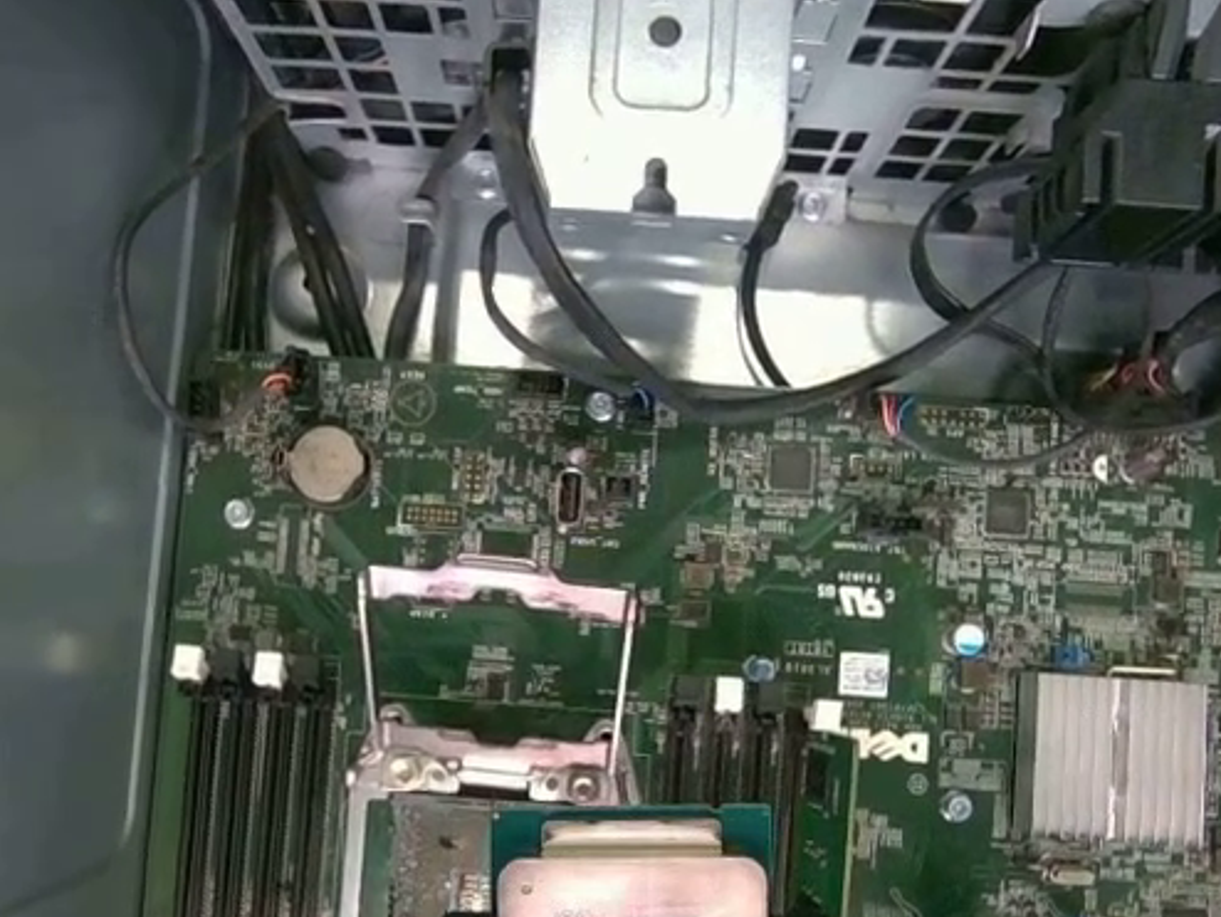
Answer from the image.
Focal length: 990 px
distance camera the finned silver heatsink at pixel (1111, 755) Close to 24.5 cm.
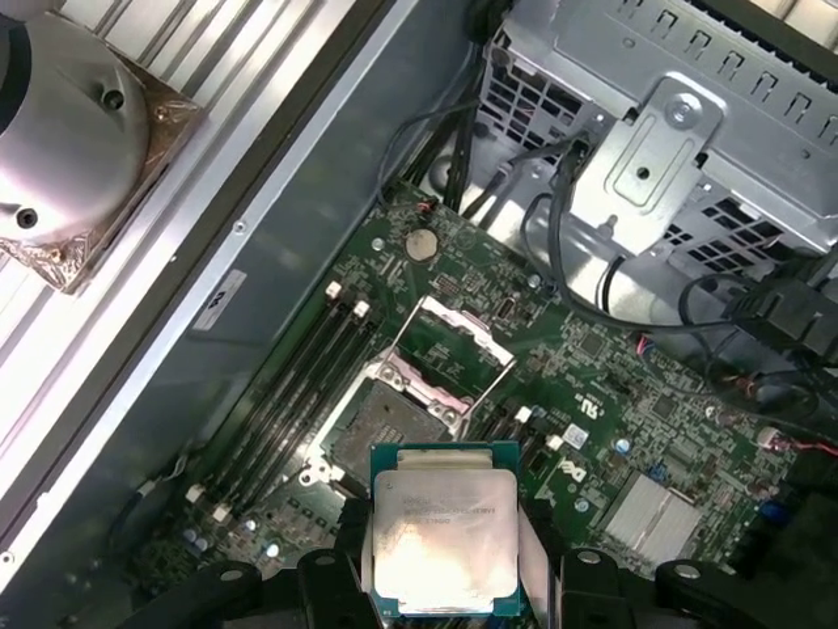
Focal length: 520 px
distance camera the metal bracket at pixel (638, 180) Close to 24.7 cm.
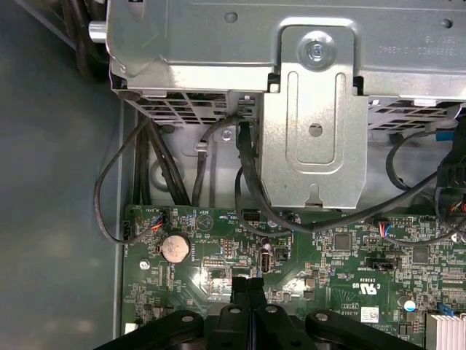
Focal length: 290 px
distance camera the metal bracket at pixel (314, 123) Close to 13.2 cm.
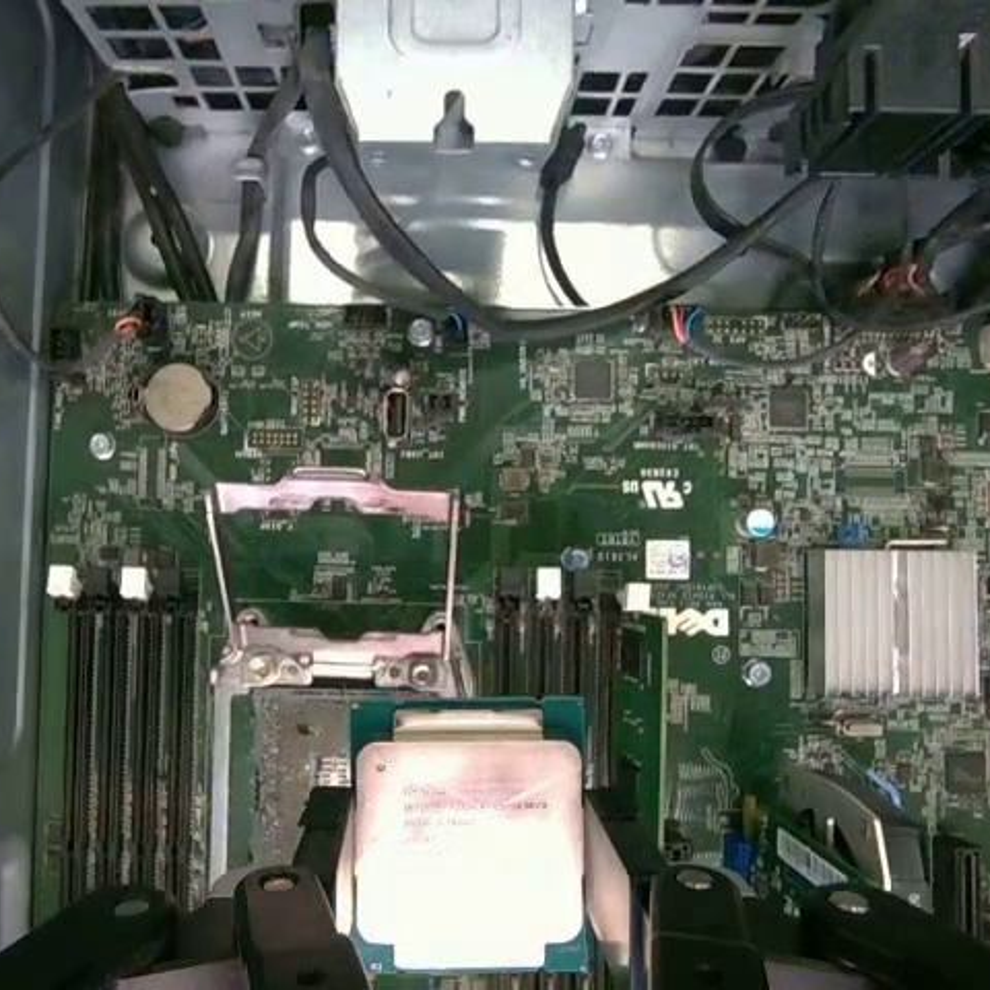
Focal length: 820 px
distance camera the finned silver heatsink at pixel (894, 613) Close to 22.7 cm.
